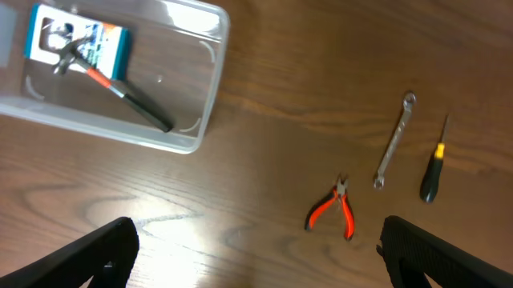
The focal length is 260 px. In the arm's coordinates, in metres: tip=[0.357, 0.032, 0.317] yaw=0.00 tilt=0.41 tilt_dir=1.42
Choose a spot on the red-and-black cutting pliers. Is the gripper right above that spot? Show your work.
Red-and-black cutting pliers: pixel (337, 195)
Spot straight below the gripper: (241, 159)
Gap right in the image ≈ 0.159 m
Gap up in the image ≈ -0.060 m
Image right, in the arm's axes = (cos(yaw), sin(yaw)) = (cos(0.00), sin(0.00)) = (1.000, 0.000)
Image up, in the arm's axes = (-sin(yaw), cos(yaw)) = (0.000, 1.000)
Move = gap right · image right + gap up · image up = 0.159 · (1.000, 0.000) + (-0.060) · (0.000, 1.000) = (0.159, -0.060) m
Target = tip + move = (0.357, 0.032) + (0.159, -0.060) = (0.516, -0.028) m
Distance to move = √(0.159² + (-0.060)²) = 0.170 m
Lined up (within 0.02 m)? 0.170 ≥ 0.02, so no
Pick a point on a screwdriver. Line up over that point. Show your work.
Screwdriver: pixel (431, 176)
Spot straight below the gripper: (241, 159)
Gap right in the image ≈ 0.315 m
Gap up in the image ≈ -0.027 m
Image right, in the arm's axes = (cos(yaw), sin(yaw)) = (cos(0.00), sin(0.00)) = (1.000, 0.000)
Image up, in the arm's axes = (-sin(yaw), cos(yaw)) = (0.000, 1.000)
Move = gap right · image right + gap up · image up = 0.315 · (1.000, 0.000) + (-0.027) · (0.000, 1.000) = (0.315, -0.027) m
Target = tip + move = (0.357, 0.032) + (0.315, -0.027) = (0.672, 0.005) m
Distance to move = √(0.315² + (-0.027)²) = 0.316 m
Lined up before the move (within 0.02 m)? 0.316 ≥ 0.02, so no
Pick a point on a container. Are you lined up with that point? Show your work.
Container: pixel (179, 28)
Spot straight below the gripper: (241, 159)
Gap right in the image ≈ -0.099 m
Gap up in the image ≈ 0.206 m
Image right, in the arm's axes = (cos(yaw), sin(yaw)) = (cos(0.00), sin(0.00)) = (1.000, 0.000)
Image up, in the arm's axes = (-sin(yaw), cos(yaw)) = (0.000, 1.000)
Move = gap right · image right + gap up · image up = -0.099 · (1.000, 0.000) + 0.206 · (0.000, 1.000) = (-0.099, 0.206) m
Target = tip + move = (0.357, 0.032) + (-0.099, 0.206) = (0.258, 0.238) m
Distance to move = √((-0.099)² + 0.206²) = 0.229 m
Lined up (within 0.02 m)? 0.229 ≥ 0.02, so no
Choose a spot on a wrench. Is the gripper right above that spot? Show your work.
Wrench: pixel (409, 101)
Spot straight below the gripper: (241, 159)
Gap right in the image ≈ 0.277 m
Gap up in the image ≈ 0.098 m
Image right, in the arm's axes = (cos(yaw), sin(yaw)) = (cos(0.00), sin(0.00)) = (1.000, 0.000)
Image up, in the arm's axes = (-sin(yaw), cos(yaw)) = (0.000, 1.000)
Move = gap right · image right + gap up · image up = 0.277 · (1.000, 0.000) + 0.098 · (0.000, 1.000) = (0.277, 0.098) m
Target = tip + move = (0.357, 0.032) + (0.277, 0.098) = (0.634, 0.130) m
Distance to move = √(0.277² + 0.098²) = 0.294 m
Lined up (within 0.02 m)? 0.294 ≥ 0.02, so no
